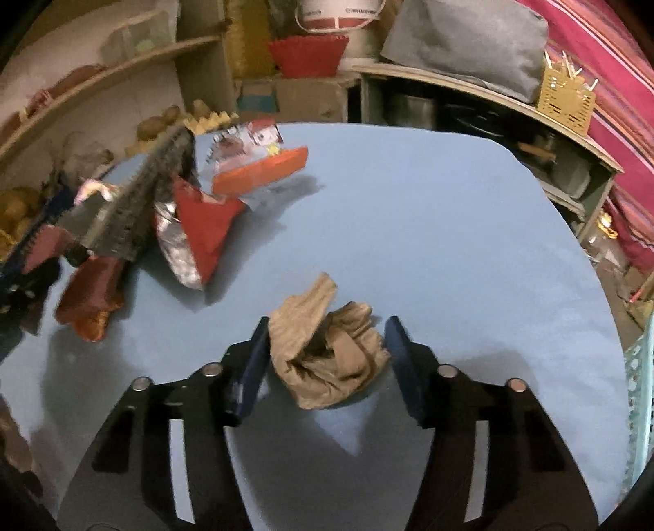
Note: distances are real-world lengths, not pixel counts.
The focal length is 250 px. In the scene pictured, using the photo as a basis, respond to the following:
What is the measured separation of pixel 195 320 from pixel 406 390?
0.413ft

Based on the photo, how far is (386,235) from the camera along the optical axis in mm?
178

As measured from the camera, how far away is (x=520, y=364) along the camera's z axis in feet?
0.344

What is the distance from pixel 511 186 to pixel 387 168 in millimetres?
149

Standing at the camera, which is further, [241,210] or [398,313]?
[241,210]

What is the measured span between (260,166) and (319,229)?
0.211 ft

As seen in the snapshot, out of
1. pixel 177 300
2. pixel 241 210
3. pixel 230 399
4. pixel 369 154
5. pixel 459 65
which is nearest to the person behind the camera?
pixel 230 399

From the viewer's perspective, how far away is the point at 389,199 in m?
0.205

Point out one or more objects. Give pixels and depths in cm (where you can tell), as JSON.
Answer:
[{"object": "orange packet", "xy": [258, 172], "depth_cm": 17.2}, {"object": "light blue laundry basket", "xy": [638, 388]}, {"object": "crumpled brown paper", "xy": [327, 355], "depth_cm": 9.8}, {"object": "red foil bag", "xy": [200, 233], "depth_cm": 14.7}]

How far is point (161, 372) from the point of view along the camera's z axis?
0.115 m

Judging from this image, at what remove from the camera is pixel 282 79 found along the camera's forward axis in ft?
1.740

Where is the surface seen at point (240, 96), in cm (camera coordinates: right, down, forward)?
(-25.1, -47.6, 59.2)

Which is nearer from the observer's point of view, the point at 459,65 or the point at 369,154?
the point at 369,154

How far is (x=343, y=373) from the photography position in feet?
0.289

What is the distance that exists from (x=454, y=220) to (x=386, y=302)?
9.9 cm

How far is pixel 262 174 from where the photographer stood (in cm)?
17.5

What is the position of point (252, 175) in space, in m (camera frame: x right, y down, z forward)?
(-0.054, -0.061, 0.170)

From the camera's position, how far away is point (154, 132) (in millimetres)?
553
